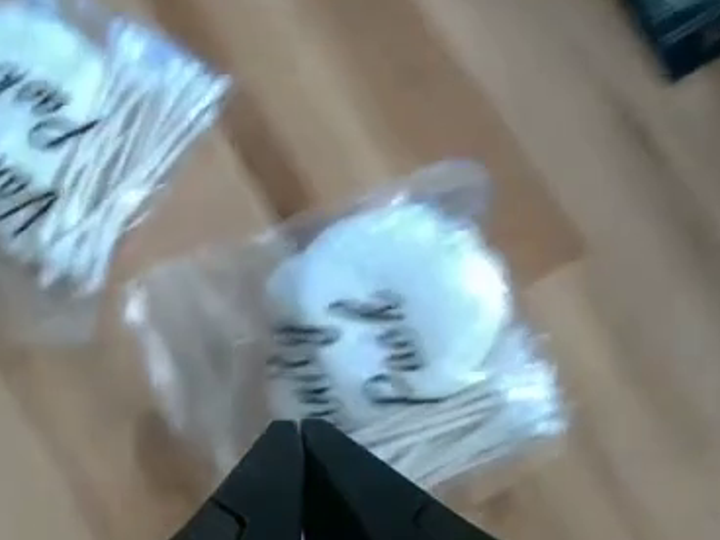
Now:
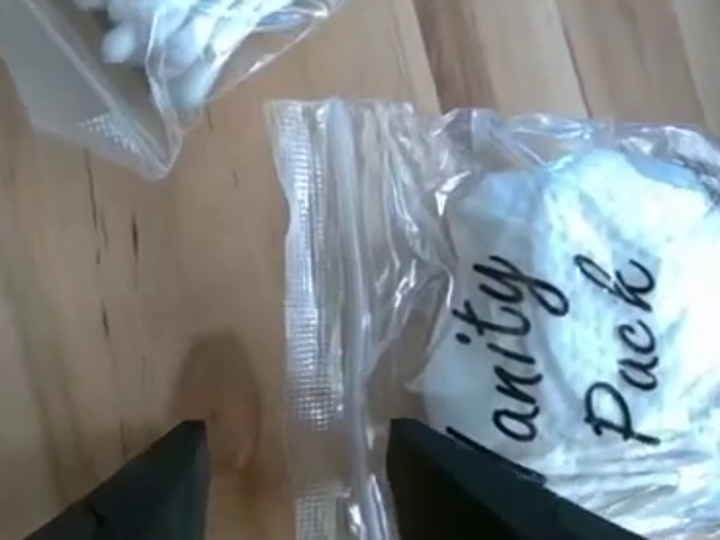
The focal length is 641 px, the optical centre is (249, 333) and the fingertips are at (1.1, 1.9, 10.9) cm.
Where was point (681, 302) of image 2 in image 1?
[430, 304]
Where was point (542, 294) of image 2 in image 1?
[310, 336]
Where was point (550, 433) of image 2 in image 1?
[353, 417]
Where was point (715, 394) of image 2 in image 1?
[489, 352]
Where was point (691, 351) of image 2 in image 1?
[452, 332]
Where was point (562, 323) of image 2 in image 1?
[334, 348]
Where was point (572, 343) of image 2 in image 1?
[344, 358]
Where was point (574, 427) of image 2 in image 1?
[368, 409]
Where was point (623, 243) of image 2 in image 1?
[370, 280]
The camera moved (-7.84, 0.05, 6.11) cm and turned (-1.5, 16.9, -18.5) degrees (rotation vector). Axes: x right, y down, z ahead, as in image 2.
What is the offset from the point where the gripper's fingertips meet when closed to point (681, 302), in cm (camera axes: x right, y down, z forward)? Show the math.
In image 1: (430, 304)
Lens distortion: small
With the camera's turn undone = (430, 304) rotated by (1.5, -16.9, 18.5) degrees = (242, 316)
Parallax in x = 242 - 681 = -439 px
Pixels from centre = 242 - 249 = -7 px
Depth = (focal length * move right - pixels from centre * move ahead) / parallax = (641 * (-7.84) - (-7) * 6.11) / (-439) = (-5025.44 - (-42.77)) / (-439) = -4982.67 / (-439) = 11.4 cm
Right of the camera = (x - centre x) * depth / focal length = (681 - 249) * 11.4 / 641 = 7.7 cm
Down from the camera = (y - centre y) * depth / focal length = (302 - 333) * 11.4 / 641 = -0.6 cm
From the fingertips = (right, down, depth) - fingertips = (7.7, -0.6, 11.4) - (1.1, 1.9, 10.9) = (6.6, -2.5, 0.5) cm
Between the fingers? no
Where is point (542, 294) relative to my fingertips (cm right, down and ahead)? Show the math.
In image 1: (310, 336)
Lens distortion: small
With the camera's turn undone = (310, 336) rotated by (1.5, -16.9, 18.5) degrees = (121, 308)
Parallax in x = 121 - 542 = -421 px
Pixels from centre = 121 - 249 = -128 px
Depth = (focal length * move right - pixels from centre * move ahead) / parallax = (641 * (-7.84) - (-128) * 6.11) / (-421) = (-5025.44 - (-782.08)) / (-421) = -4243.36 / (-421) = 10.1 cm
Right of the camera = (x - centre x) * depth / focal length = (542 - 249) * 10.1 / 641 = 4.6 cm
Down from the camera = (y - centre y) * depth / focal length = (294 - 333) * 10.1 / 641 = -0.6 cm
From the fingertips = (right, down, depth) - fingertips = (4.6, -0.6, 10.1) - (1.1, 1.9, 10.9) = (3.5, -2.5, -0.8) cm
Between the fingers? no
